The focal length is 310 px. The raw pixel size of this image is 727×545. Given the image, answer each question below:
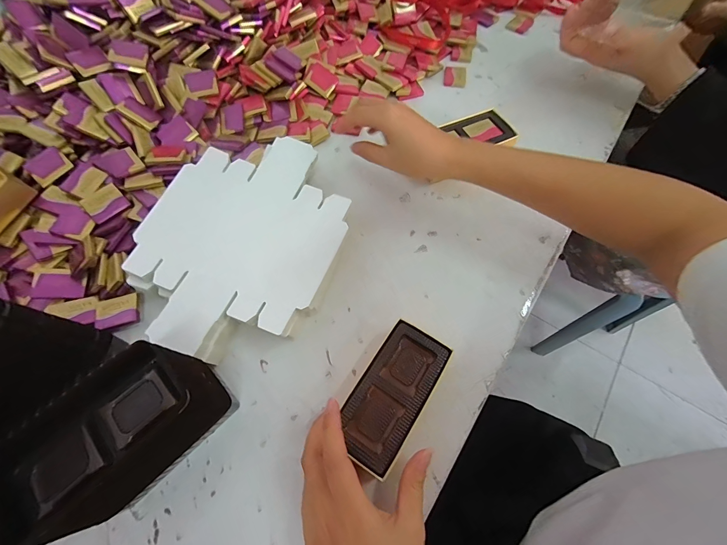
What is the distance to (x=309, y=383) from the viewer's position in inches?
11.33

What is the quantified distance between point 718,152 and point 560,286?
2.449 feet

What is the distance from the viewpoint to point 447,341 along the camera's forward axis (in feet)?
0.990

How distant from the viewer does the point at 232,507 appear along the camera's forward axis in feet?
0.813

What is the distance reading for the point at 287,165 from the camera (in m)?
0.346

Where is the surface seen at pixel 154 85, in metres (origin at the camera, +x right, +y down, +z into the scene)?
(-0.254, -0.227, 0.379)

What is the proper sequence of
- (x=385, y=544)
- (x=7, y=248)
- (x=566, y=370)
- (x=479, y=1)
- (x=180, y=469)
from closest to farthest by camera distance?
(x=385, y=544) → (x=180, y=469) → (x=7, y=248) → (x=479, y=1) → (x=566, y=370)

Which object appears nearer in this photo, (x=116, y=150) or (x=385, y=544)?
(x=385, y=544)

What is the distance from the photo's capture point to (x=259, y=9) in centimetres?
41.5

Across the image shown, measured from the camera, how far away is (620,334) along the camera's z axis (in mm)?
986

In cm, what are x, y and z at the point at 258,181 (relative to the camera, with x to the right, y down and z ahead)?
(-11.4, -9.9, 34.1)

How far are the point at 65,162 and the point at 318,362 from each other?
0.363 metres

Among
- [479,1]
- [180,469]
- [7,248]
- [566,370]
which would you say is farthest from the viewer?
[566,370]

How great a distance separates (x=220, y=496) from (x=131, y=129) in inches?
15.71

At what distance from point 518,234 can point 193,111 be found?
42.4cm

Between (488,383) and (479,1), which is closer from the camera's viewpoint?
(488,383)

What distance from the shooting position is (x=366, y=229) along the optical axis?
0.358 metres

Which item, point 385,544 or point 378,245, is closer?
point 385,544

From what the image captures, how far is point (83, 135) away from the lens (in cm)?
36.2

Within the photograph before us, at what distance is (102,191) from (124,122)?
8.9cm

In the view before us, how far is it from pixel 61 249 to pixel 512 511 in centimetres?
57.5

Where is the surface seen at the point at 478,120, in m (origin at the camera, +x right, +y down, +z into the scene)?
(0.144, -0.189, 0.389)

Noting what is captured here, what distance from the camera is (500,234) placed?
0.351 m
